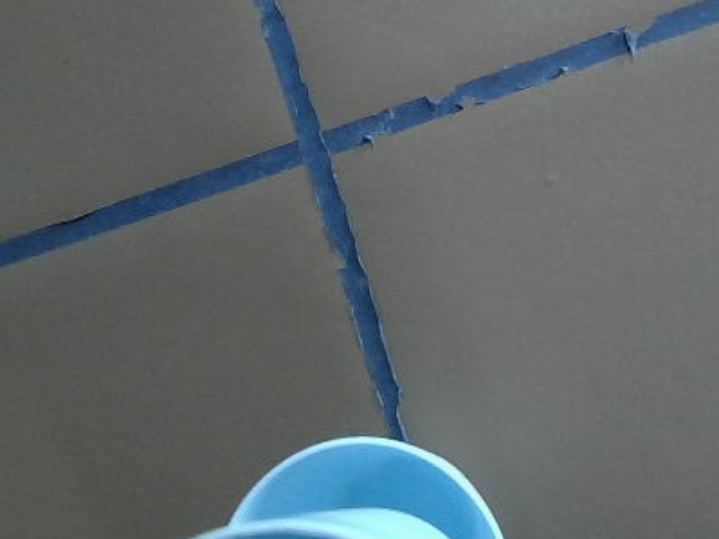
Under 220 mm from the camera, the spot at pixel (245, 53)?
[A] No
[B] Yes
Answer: A
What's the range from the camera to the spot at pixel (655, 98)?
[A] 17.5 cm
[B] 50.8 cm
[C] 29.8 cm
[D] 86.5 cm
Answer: C
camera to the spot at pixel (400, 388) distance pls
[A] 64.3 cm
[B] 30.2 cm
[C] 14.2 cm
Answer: B
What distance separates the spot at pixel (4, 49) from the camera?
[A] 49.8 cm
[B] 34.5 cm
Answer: B
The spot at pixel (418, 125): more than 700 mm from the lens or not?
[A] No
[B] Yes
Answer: A
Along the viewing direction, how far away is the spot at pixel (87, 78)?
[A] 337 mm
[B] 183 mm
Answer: A
